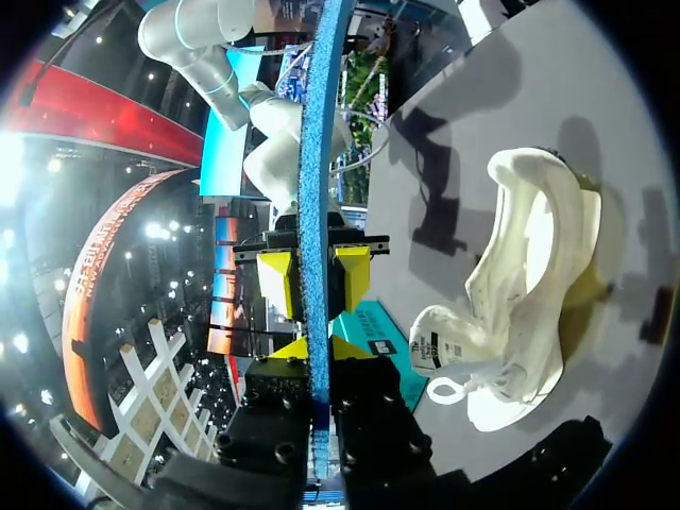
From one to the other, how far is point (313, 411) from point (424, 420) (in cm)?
43.1

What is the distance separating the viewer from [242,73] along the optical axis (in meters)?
1.77

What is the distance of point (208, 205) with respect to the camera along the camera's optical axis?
199.76 inches

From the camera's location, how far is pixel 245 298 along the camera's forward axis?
5.56m

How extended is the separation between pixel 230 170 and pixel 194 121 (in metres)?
3.74

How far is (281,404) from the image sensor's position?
0.213 ft

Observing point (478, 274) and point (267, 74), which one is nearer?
point (478, 274)

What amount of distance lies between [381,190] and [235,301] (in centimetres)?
572.1

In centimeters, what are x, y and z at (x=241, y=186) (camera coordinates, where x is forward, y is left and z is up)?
(209.6, 92.4, 69.3)

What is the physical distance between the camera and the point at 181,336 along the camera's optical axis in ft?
13.77

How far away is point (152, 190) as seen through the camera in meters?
3.15

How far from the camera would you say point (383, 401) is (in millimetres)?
64

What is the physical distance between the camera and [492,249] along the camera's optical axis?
0.520 feet

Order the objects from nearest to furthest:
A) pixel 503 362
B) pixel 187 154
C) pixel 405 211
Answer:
pixel 503 362 → pixel 405 211 → pixel 187 154

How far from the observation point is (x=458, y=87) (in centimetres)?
27.7

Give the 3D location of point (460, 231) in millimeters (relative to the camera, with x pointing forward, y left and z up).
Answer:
(327, -211, 38)

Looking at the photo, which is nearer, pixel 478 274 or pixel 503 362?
pixel 503 362

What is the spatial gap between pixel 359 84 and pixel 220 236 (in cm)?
476.6

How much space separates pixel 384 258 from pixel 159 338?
4.89 m

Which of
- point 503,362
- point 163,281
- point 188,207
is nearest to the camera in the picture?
point 503,362

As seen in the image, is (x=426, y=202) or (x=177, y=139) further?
(x=177, y=139)

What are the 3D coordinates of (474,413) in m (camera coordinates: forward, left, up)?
(0.167, -0.160, -0.180)

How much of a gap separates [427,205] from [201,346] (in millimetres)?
6860
